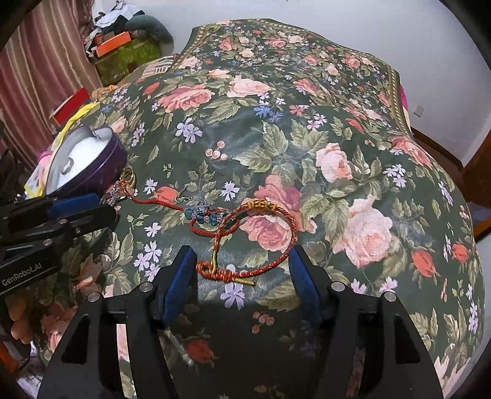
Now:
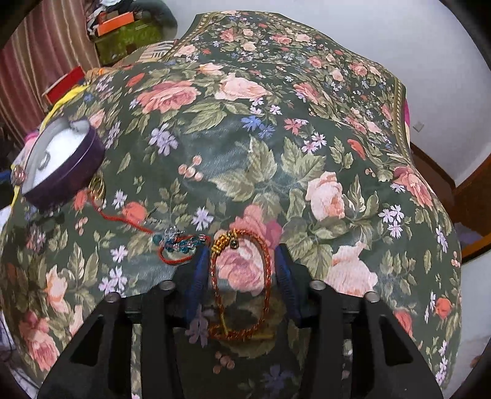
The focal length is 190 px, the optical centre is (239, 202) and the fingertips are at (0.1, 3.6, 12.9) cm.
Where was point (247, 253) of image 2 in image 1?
[272, 216]
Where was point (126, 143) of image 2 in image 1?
[153, 138]
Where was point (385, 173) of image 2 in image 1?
[384, 144]
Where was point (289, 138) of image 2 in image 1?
[295, 120]
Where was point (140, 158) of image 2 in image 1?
[168, 148]
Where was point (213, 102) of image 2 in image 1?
[226, 99]
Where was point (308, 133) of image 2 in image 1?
[310, 115]
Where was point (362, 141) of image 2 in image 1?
[360, 121]
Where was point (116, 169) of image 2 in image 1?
[145, 161]
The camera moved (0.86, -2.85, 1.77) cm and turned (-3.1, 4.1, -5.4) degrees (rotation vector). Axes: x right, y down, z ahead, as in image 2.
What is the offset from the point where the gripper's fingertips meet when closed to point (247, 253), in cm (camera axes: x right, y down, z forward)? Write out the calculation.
Same point in image 1: (272, 216)
Lens distortion: small
Corrected for the turn = (272, 216) rotated by (3.1, -4.1, 5.4) degrees = (257, 208)
Parallax in y = 208 - 253 = -45 px
Pixels from centre = 208 - 202 = 6 px
Depth = (focal length · move down - pixels from centre · move ahead) / parallax = (190 · (-2.85) - 6 · 1.77) / (-45) = (-541.5 - 10.62) / (-45) = -552.12 / (-45) = 12.3 cm
Right of the camera = (x - centre x) · depth / focal length = (247 - 239) · 12.3 / 190 = 0.5 cm
Down from the camera = (y - centre y) · depth / focal length = (253 - 202) · 12.3 / 190 = 3.3 cm
From the fingertips = (right, down, depth) - fingertips = (0.5, 3.3, 12.3) - (0.1, 3.6, 12.9) = (0.4, -0.3, -0.6) cm
Between the fingers? yes
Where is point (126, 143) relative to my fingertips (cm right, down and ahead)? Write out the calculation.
Same point in image 1: (153, 138)
Lens distortion: large, but it mostly cancels out here
Corrected for the turn = (153, 138) rotated by (3.1, -4.1, 5.4) degrees = (141, 115)
Parallax in y = 115 - 143 = -28 px
Pixels from centre = 115 - 202 = -87 px
Depth = (focal length · move down - pixels from centre · move ahead) / parallax = (190 · (-2.85) - (-87) · 1.77) / (-28) = (-541.5 - (-153.99)) / (-28) = -387.51 / (-28) = 13.8 cm
Right of the camera ≈ -9.7 cm
Down from the camera ≈ -5.2 cm
From the fingertips = (right, down, depth) - fingertips = (-9.7, -5.2, 13.8) - (0.1, 3.6, 12.9) = (-9.8, -8.8, 0.9) cm
Between the fingers? no
